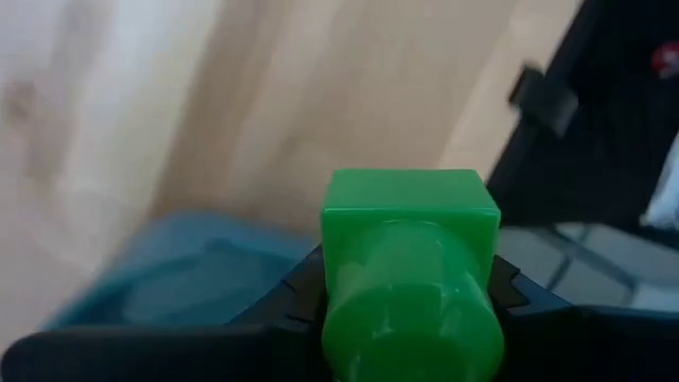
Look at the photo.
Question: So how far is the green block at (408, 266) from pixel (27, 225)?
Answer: 17.3 cm

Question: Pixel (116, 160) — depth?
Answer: 15.0 cm

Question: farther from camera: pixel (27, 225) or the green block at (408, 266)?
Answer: pixel (27, 225)

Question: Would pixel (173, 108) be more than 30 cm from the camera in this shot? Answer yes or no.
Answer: no

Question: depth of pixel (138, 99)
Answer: 14.6 cm

